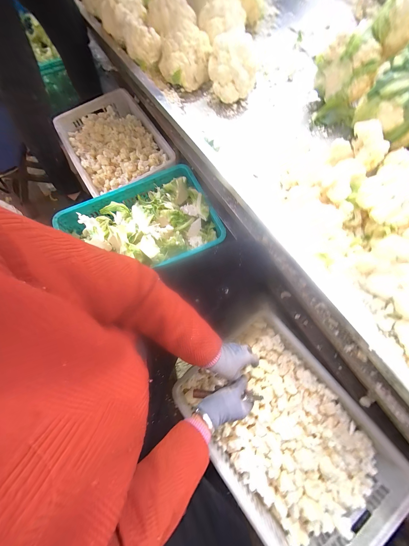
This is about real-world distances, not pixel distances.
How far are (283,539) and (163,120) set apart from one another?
1225 millimetres

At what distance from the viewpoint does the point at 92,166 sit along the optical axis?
78.6 cm

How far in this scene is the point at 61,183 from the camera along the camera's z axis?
3.136 ft

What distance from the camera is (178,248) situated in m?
0.623

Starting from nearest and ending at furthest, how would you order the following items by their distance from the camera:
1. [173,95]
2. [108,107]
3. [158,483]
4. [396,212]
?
[158,483] < [396,212] < [173,95] < [108,107]

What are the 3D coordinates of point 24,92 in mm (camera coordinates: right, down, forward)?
(-592, -594, 629)

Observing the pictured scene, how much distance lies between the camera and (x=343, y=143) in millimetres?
493

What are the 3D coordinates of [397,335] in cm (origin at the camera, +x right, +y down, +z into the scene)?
(41.1, 13.3, 40.8)

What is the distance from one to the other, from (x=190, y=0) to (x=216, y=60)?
0.327 meters

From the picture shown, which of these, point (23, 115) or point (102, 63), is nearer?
point (23, 115)

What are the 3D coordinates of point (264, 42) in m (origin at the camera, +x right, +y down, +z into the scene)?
(0.236, -0.900, 0.748)

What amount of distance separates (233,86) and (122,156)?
0.467 meters

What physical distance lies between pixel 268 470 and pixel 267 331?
33.1cm

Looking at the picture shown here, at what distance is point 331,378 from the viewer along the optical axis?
51.6 centimetres

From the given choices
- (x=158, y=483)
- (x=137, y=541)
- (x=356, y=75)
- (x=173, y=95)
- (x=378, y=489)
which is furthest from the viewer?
(x=173, y=95)

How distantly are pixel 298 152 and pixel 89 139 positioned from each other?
839mm

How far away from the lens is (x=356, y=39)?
1.641ft

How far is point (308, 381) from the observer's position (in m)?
0.521

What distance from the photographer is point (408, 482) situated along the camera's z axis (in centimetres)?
44.4

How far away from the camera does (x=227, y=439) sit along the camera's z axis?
50.5 centimetres

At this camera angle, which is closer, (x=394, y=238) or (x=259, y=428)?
(x=394, y=238)

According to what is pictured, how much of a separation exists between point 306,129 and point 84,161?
843 mm

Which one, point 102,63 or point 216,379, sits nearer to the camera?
point 216,379
